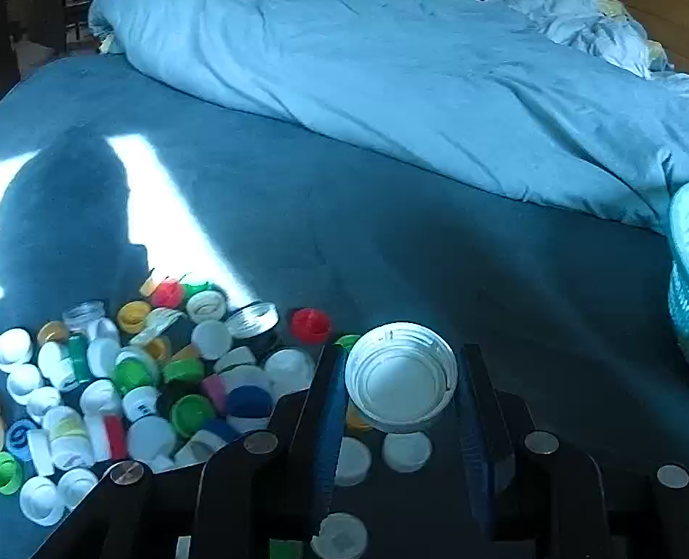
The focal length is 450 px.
Q1. From the camera's point of view, is the light blue duvet near 432,75 more than 60 inches away? Return JSON.
A1. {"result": false}

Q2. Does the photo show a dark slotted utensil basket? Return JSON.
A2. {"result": false}

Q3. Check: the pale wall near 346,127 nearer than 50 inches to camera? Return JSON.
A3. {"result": null}

Q4. Is a blue bedsheet visible? Return JSON.
A4. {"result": true}

Q5. The wide white cap near 400,374: more than 6 inches from the lens or not? Return JSON.
A5. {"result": false}

